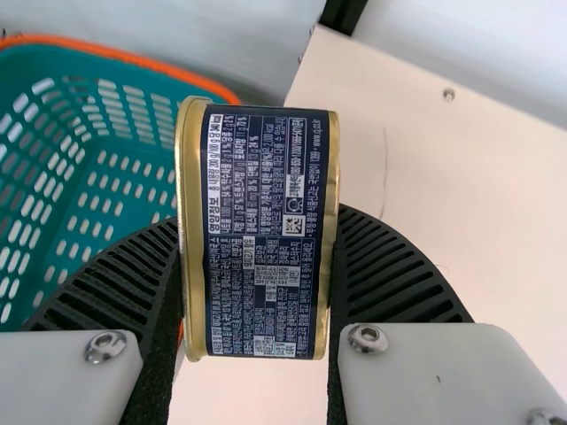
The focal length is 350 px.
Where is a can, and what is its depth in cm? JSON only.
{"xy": [257, 167], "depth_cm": 10.1}
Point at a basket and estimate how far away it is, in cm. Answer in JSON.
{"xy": [89, 110], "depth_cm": 47.1}
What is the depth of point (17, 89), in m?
0.380
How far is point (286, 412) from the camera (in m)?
0.274
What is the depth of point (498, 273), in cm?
34.0
